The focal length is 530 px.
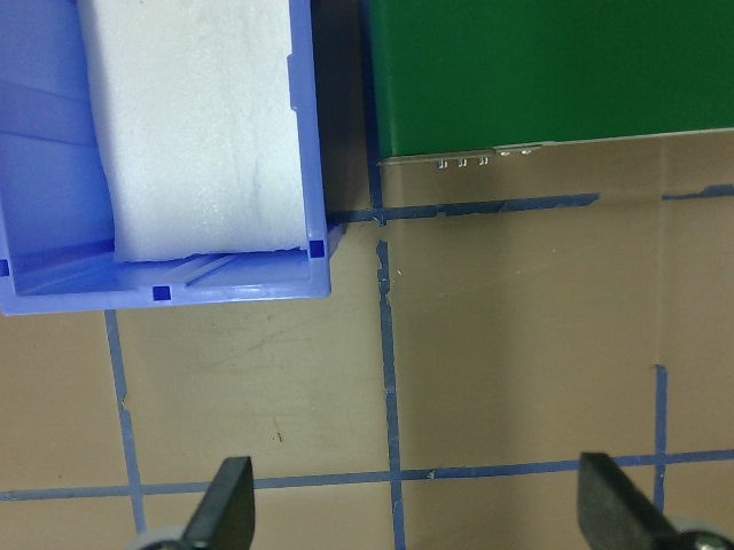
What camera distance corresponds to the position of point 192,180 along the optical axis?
0.41m

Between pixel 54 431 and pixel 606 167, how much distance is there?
54.1 cm

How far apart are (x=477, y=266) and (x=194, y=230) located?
23.5 cm

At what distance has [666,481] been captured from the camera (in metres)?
0.49

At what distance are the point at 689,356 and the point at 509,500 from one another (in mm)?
206

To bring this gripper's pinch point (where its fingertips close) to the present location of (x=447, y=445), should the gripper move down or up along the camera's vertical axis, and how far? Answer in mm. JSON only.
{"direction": "down", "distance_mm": 96}

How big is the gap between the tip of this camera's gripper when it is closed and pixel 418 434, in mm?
336

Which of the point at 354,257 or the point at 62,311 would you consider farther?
the point at 354,257

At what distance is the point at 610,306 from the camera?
0.46m

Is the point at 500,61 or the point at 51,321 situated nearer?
the point at 500,61

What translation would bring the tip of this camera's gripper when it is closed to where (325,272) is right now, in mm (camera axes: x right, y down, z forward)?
(-39, -60, 159)

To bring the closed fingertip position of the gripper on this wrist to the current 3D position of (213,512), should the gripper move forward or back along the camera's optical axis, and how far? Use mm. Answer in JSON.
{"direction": "back", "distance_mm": 44}

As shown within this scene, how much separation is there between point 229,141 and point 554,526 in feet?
1.47

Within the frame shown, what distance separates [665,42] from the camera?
0.35 meters

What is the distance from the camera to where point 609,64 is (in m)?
0.36

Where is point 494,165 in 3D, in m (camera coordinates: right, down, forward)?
(0.103, -0.093, 0.441)

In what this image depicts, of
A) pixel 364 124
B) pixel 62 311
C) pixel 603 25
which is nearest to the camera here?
pixel 62 311

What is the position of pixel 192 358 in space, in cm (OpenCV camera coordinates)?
(-15.8, 7.2, 47.4)

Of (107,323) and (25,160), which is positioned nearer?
(25,160)

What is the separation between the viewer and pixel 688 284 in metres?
0.46

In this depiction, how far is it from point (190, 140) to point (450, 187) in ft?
0.69

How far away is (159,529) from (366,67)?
1.508 ft

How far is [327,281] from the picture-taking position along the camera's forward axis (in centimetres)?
32.0

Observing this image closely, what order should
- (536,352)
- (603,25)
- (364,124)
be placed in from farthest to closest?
1. (536,352)
2. (364,124)
3. (603,25)

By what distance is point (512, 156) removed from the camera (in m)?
0.44

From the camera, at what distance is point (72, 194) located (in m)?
0.38

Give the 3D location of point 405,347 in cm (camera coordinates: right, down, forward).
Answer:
(3.1, 6.2, 46.9)
